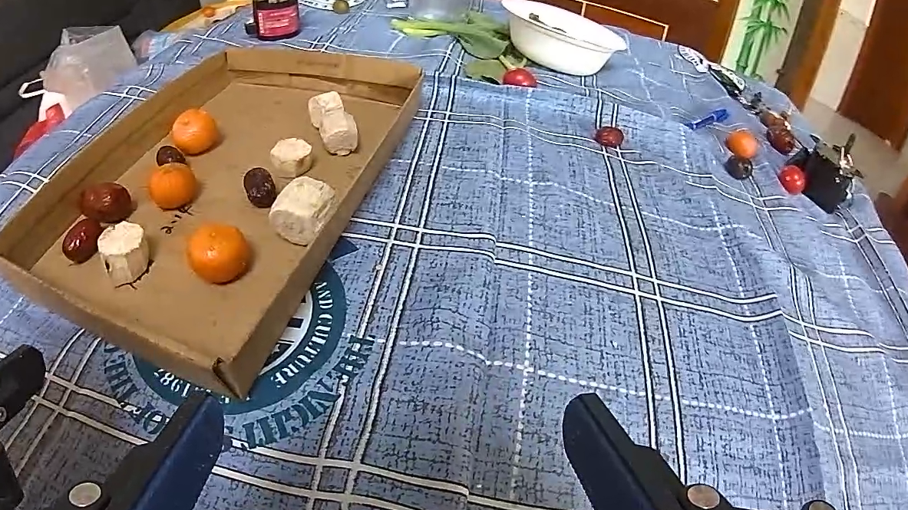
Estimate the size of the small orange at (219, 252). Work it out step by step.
Actual span ~ 3.2 cm
Endpoints: (219, 225), (219, 284)
Apparent span = 284 - 225 = 59 px
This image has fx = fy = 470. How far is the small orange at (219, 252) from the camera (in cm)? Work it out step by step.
Depth = focal length * actual span / apparent span = 470 * 3.2 / 59 = 25.5 cm
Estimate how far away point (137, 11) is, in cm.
105.4
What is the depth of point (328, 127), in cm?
32.6
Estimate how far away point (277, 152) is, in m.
0.311
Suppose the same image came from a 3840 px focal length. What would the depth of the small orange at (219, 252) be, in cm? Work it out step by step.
Depth = focal length * actual span / apparent span = 3840 * 3.2 / 59 = 208.3 cm
